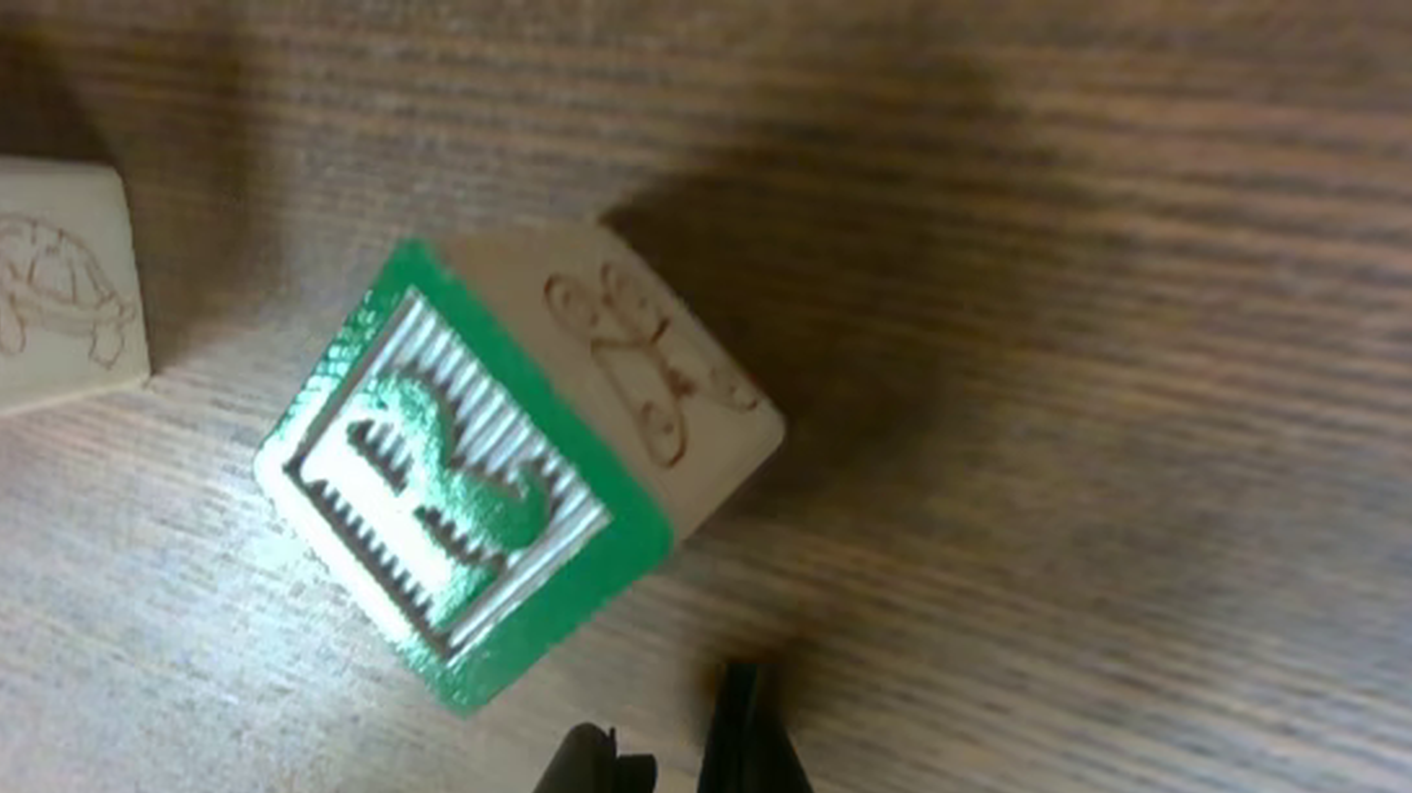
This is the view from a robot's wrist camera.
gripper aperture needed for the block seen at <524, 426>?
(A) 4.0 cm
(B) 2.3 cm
A
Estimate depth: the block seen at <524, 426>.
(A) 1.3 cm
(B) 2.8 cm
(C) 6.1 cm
C
